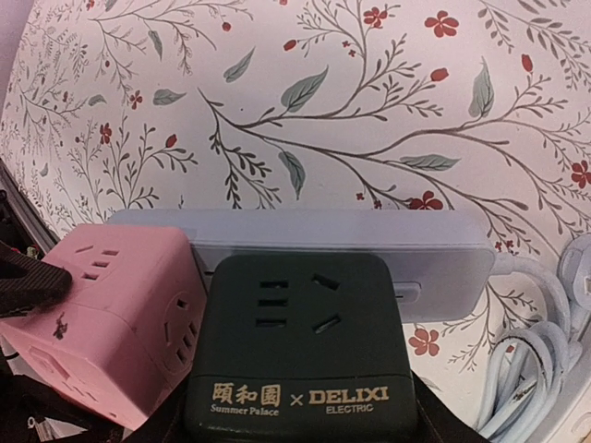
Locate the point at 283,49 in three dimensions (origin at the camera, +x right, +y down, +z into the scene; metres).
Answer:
(-0.008, -0.097, 0.161)

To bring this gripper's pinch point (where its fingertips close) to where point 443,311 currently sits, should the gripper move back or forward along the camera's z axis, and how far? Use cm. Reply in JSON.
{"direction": "forward", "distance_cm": 2.2}

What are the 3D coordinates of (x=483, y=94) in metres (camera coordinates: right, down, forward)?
(0.091, -0.061, 0.127)

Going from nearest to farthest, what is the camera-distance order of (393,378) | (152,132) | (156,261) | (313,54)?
(393,378), (156,261), (313,54), (152,132)

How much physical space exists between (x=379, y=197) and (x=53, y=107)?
1.132 feet

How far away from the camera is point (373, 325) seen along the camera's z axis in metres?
0.075

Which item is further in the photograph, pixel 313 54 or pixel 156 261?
pixel 313 54

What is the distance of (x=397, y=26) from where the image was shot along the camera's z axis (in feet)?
0.449

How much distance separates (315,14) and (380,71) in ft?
0.171

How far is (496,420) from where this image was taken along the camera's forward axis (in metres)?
0.125

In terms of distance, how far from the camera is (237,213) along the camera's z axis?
0.394ft

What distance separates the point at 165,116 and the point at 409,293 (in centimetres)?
18.6

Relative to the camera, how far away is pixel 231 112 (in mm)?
178

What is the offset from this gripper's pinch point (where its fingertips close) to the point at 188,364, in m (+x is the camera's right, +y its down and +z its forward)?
(-0.040, -0.001, 0.008)

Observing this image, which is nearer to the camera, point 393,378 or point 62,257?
point 393,378

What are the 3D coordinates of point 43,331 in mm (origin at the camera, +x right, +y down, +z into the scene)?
(-70, 31, 64)

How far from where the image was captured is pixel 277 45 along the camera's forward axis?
162 millimetres

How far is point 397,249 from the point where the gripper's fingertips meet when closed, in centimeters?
5.4

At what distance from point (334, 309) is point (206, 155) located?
142 mm

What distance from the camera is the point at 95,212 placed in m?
0.240

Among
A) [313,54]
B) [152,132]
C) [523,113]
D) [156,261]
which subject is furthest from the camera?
[152,132]

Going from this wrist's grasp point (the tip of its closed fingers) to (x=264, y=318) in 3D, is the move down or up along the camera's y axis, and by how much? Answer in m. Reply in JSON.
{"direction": "up", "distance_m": 0.028}

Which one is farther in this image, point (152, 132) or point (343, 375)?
point (152, 132)

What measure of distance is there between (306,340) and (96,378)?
0.058 metres

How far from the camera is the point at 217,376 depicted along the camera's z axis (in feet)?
0.214

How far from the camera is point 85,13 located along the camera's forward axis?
0.750 ft

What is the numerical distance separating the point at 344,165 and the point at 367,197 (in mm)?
20
